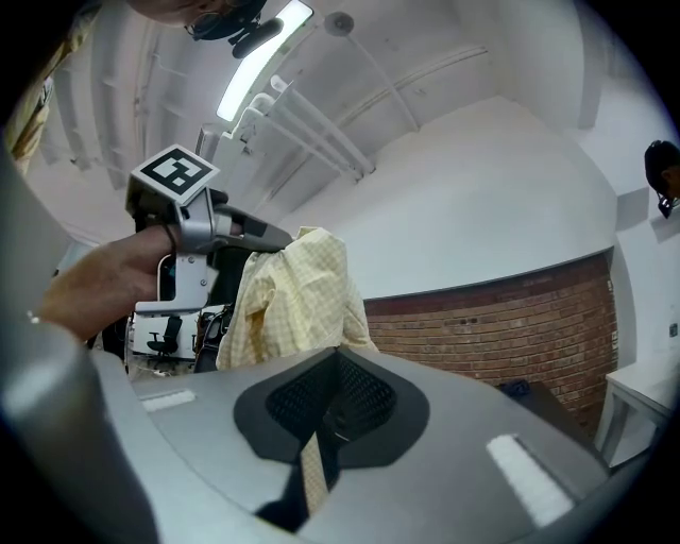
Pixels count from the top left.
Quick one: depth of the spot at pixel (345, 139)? Approx. 50.6 inches
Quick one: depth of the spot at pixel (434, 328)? Approx. 39.7 inches
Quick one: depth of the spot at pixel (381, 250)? Approx. 52.1 inches
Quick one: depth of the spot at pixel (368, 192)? Approx. 62.6 inches
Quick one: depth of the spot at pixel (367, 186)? Approx. 63.8 inches
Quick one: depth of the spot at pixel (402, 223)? Approx. 48.9 inches
